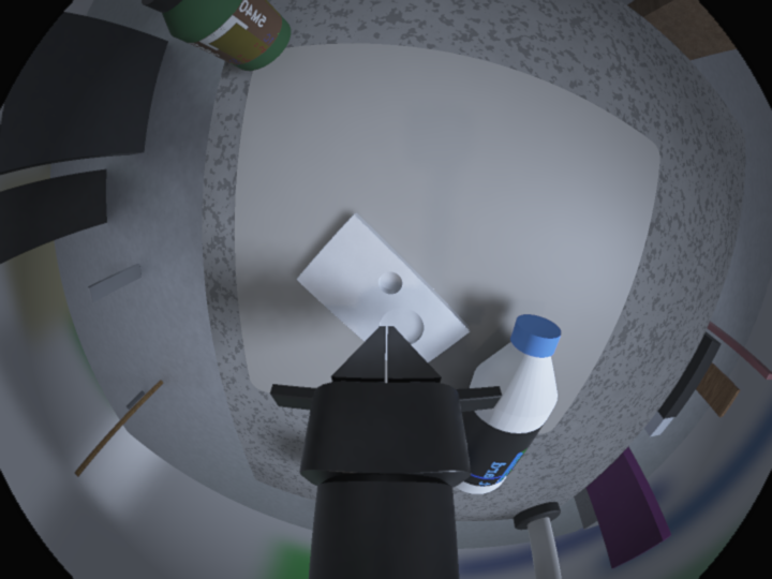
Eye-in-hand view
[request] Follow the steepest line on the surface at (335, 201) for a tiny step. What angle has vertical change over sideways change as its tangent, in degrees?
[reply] 0°
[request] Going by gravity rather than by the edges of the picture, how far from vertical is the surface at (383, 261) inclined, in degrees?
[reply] 90°
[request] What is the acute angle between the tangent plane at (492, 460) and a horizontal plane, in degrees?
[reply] 14°
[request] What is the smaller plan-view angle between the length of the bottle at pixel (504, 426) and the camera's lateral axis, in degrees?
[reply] 86°
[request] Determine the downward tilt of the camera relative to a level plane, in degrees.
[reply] 67°
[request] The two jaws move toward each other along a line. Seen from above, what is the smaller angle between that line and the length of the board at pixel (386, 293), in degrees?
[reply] 44°
